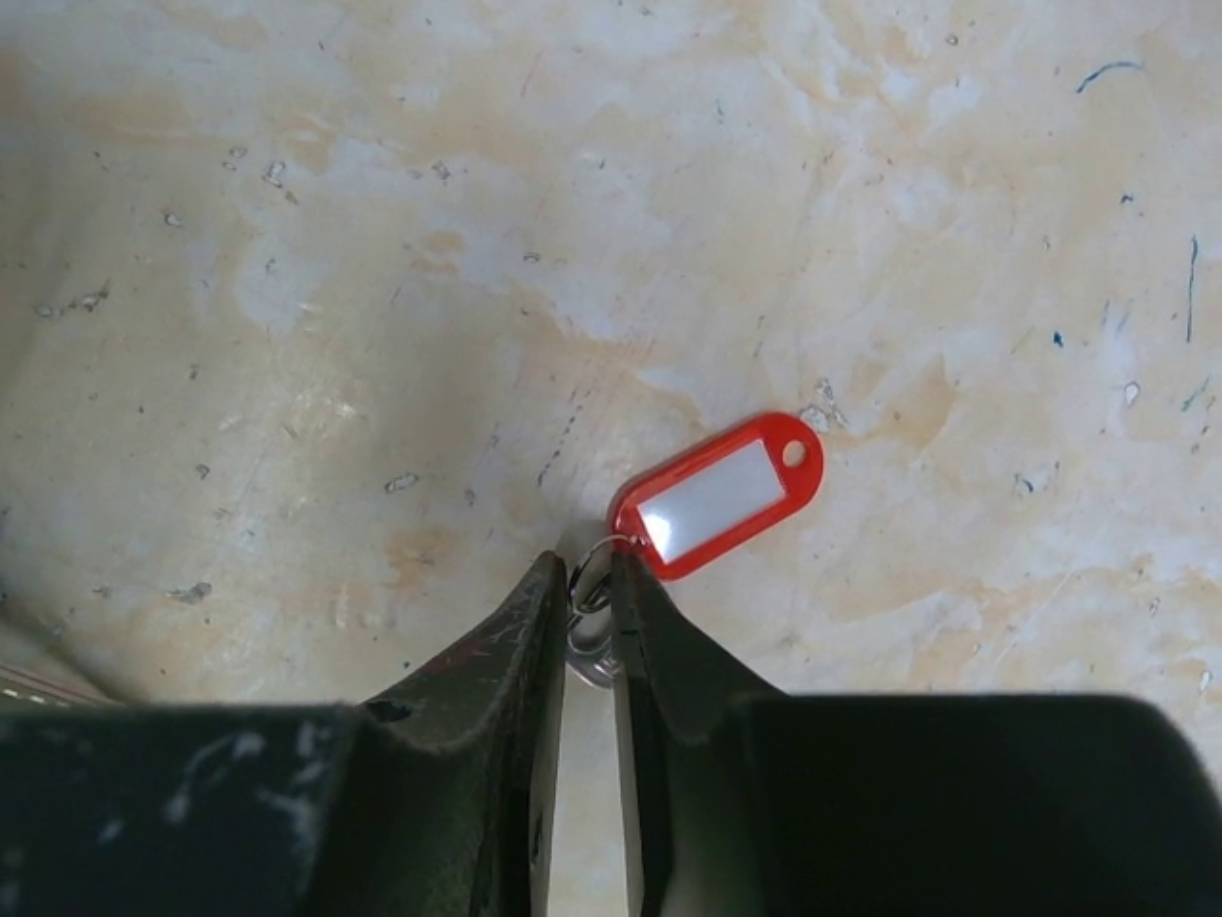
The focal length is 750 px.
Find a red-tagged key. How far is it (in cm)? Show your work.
Pixel: (694, 507)
Opposite edges: (634, 542), (816, 437)
Size in the image = √((816 - 634)² + (542 - 437)²) = 210 px
Physical size ≈ 4.5 cm
Depth = focal length × physical size / size in the image = 750 × 4.5 / 210 = 16.1 cm
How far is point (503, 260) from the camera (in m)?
0.140
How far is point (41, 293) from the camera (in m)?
0.124
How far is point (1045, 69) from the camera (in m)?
0.160
